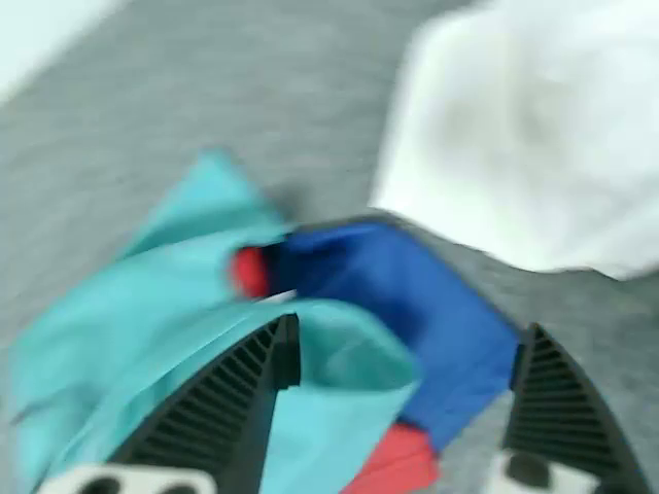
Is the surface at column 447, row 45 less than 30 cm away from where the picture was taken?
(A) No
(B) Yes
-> (B)
